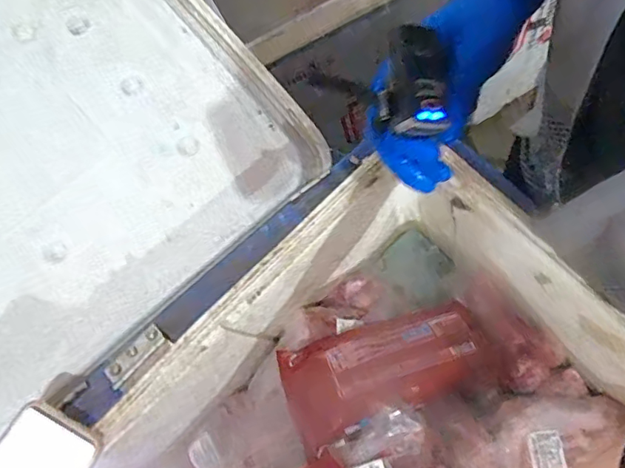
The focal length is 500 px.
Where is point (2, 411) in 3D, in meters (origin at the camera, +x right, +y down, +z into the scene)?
(-0.325, 0.190, 0.617)

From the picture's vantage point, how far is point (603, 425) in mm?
574

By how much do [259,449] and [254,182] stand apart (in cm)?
33.1

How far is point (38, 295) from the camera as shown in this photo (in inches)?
24.71

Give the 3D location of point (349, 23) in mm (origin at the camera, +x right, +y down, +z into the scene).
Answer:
(64, -344, 808)

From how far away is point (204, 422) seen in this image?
2.415ft

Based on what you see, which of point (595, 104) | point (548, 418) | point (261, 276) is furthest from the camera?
point (548, 418)

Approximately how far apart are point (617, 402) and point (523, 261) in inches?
10.39

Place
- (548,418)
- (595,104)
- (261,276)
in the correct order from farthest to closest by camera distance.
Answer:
(548,418)
(261,276)
(595,104)

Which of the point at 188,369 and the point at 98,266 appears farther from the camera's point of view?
the point at 98,266

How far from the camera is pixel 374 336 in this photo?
643mm

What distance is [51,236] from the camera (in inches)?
24.89

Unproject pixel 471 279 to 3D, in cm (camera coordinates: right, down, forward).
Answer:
(22.4, 6.4, 67.6)

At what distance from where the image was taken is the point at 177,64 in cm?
63.8

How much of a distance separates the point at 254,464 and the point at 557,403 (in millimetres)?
391

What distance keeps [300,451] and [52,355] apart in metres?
0.297

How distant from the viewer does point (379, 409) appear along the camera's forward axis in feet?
1.895

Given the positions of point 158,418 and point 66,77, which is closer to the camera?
point 158,418

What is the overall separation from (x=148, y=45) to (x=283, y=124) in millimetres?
187

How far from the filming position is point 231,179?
0.629 metres

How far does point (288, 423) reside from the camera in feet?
2.086

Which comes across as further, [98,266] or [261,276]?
[98,266]

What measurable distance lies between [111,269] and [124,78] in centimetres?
22.7
